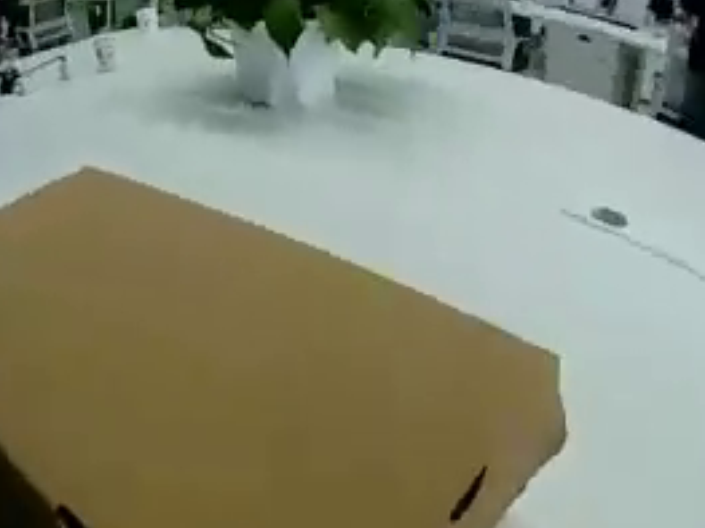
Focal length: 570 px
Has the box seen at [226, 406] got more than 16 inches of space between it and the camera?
no
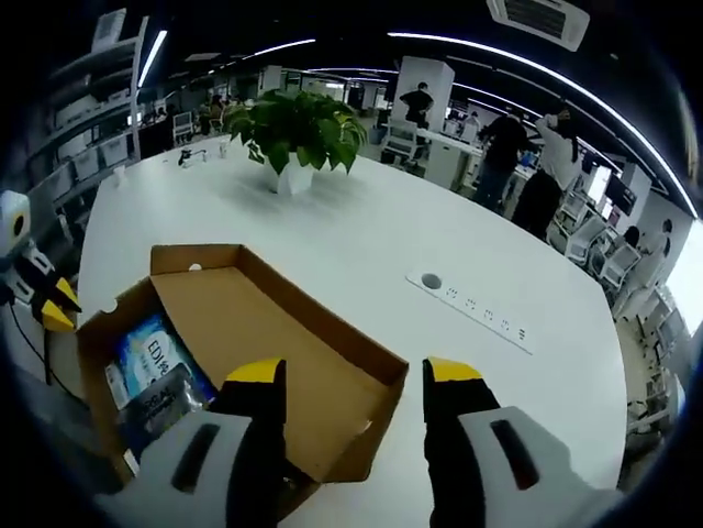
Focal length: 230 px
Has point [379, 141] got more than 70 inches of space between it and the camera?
yes
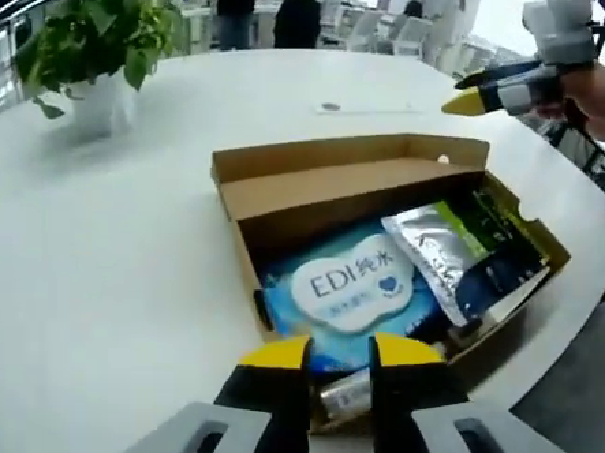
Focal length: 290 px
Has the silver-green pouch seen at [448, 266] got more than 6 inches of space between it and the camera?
yes
